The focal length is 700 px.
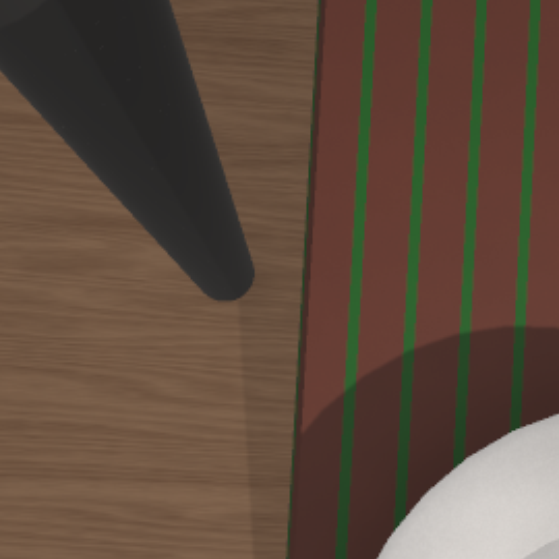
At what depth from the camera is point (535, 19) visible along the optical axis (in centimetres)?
19.8

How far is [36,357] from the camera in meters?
1.094

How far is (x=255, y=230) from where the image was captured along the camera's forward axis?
1.118 metres

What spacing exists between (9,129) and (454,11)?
1059mm

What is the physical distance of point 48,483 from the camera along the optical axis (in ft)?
3.491

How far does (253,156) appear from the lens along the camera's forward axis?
1.136 meters

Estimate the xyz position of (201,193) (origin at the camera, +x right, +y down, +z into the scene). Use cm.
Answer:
(-5.8, -6.4, 56.8)

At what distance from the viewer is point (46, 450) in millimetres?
1072

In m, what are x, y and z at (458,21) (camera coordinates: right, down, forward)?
(0.049, -0.069, 0.198)

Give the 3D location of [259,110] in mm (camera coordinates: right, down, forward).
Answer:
(-27, -257, 1147)

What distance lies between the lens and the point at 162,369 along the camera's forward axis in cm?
108.7

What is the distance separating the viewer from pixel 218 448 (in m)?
1.067

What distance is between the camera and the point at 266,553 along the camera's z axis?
1.040 m
